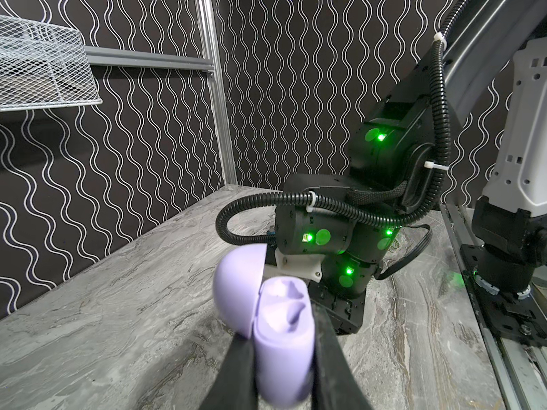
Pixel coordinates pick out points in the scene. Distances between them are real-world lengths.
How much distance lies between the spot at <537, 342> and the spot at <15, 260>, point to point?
about 835 millimetres
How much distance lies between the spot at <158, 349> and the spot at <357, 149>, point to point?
about 366 millimetres
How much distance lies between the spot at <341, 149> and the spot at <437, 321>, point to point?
about 486 millimetres
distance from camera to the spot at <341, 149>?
about 694 millimetres
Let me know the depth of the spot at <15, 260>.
about 461 millimetres
